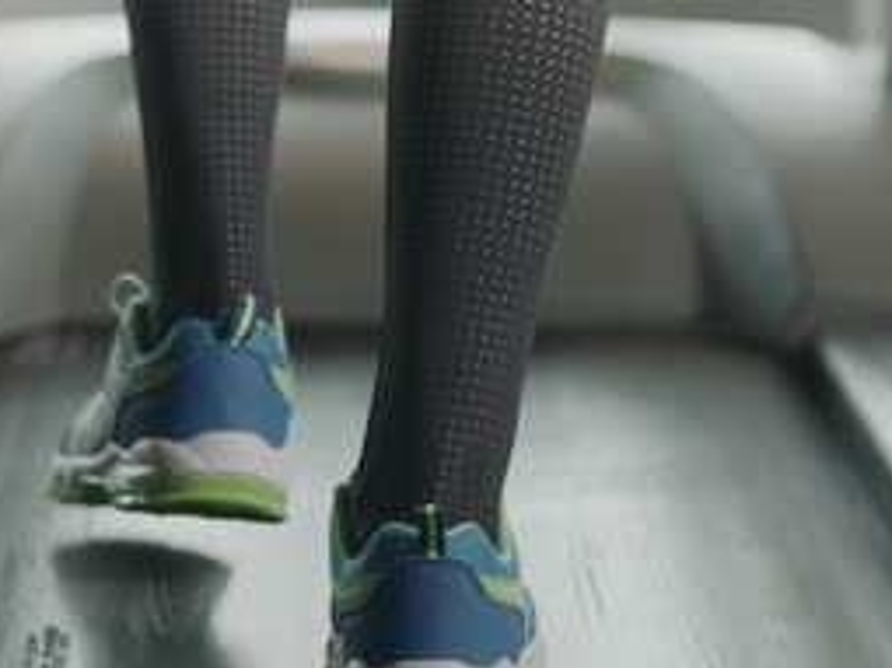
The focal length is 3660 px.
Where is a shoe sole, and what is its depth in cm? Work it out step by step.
Position in the image: (180, 477)
Edges: (54, 477), (285, 480)
Apparent size = √((285 − 54)² + (480 − 477)²) = 231 px
Physical size ≈ 10.8 cm
Distance from the camera = focal length × physical size ÷ apparent size = 3660 × 10.8 ÷ 231 = 171.1 cm
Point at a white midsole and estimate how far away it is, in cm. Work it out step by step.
Position in the image: (173, 463)
Edges: (54, 473), (281, 456)
Apparent size = √((281 − 54)² + (473 − 456)²) = 228 px
Physical size ≈ 10.6 cm
Distance from the camera = focal length × physical size ÷ apparent size = 3660 × 10.6 ÷ 228 = 170.2 cm
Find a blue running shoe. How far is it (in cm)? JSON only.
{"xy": [432, 638], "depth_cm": 151.9}
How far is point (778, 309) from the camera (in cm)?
213.7
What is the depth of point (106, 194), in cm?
216.4
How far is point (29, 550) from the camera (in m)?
1.789
